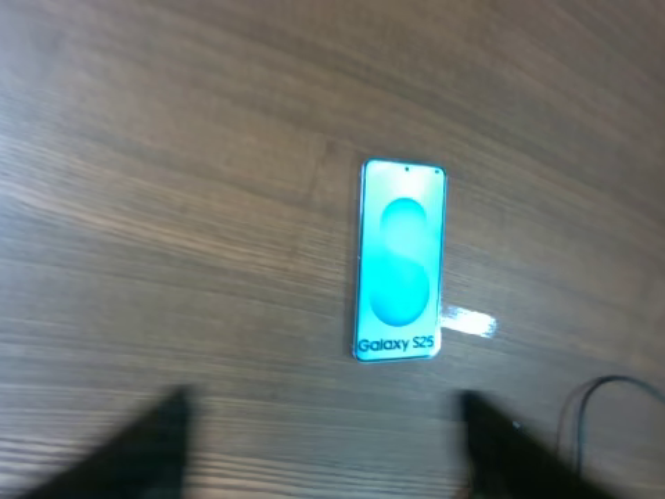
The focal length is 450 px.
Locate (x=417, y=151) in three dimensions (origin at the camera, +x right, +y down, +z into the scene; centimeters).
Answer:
(6.5, -7.5, 34.5)

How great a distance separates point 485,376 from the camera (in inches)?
14.73

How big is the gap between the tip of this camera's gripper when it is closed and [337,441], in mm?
251

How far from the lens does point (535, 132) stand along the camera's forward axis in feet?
1.284

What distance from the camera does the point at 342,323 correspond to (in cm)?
32.4

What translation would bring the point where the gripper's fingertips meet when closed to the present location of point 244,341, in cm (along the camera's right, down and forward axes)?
(-5.8, 2.6, 20.0)

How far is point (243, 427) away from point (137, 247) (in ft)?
0.442

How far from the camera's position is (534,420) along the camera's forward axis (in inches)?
15.66

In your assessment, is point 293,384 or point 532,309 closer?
point 293,384

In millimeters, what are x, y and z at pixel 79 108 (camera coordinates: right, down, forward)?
(-145, -81, 257)

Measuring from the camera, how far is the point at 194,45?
281 mm

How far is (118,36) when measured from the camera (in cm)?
26.5

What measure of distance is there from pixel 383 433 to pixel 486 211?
19.6 centimetres

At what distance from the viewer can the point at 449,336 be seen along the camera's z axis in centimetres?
35.8

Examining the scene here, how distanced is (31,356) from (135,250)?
0.080 m

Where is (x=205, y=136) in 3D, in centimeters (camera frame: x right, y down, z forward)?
(-8.0, -7.1, 28.5)

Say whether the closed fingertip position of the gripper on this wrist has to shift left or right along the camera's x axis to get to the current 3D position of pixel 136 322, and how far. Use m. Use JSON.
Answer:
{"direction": "left", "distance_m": 0.118}

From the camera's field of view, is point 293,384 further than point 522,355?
No

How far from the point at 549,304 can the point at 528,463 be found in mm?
379

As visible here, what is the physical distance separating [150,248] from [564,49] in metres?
0.391

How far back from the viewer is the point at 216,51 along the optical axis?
0.286 meters

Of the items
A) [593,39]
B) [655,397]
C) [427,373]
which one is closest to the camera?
[427,373]

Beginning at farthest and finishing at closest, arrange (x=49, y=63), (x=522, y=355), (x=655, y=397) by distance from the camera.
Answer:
(x=655, y=397) > (x=522, y=355) > (x=49, y=63)

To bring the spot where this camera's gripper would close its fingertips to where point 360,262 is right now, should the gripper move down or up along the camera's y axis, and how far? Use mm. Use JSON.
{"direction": "up", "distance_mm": 25}

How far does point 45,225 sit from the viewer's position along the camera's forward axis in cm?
25.1

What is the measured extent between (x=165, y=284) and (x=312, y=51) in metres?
0.185

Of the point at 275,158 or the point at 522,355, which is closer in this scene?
the point at 275,158
